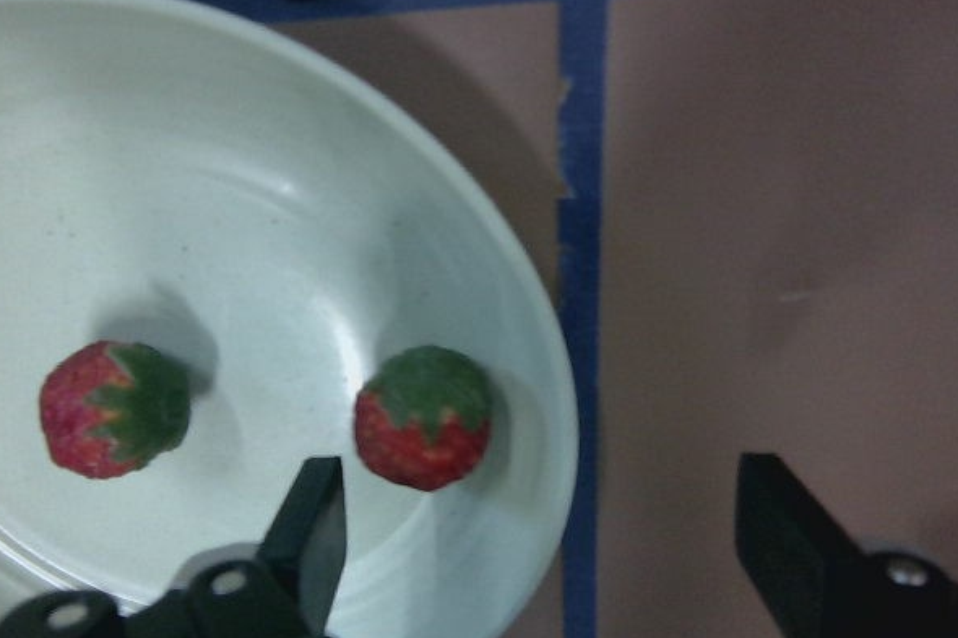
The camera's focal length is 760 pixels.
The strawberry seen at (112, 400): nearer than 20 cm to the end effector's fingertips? yes
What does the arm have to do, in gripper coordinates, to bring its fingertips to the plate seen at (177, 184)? left 7.7 cm / up 6.2 cm / forward 1.3 cm
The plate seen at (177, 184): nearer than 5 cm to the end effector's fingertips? no
